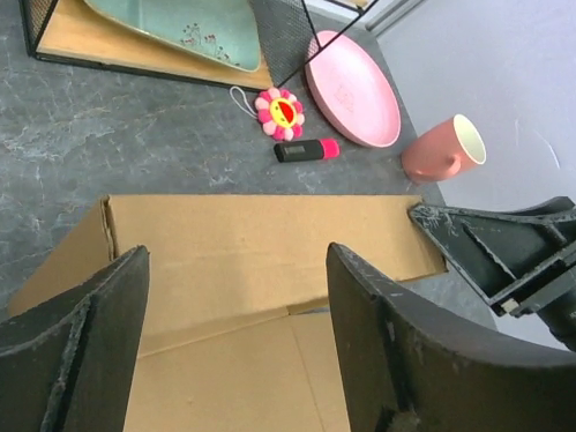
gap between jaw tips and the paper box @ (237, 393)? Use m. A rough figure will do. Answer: Roughly 0.28 metres.
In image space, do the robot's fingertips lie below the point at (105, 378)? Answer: No.
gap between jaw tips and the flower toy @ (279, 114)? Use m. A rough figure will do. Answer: Roughly 0.42 metres.
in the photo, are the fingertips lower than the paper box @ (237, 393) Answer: No.
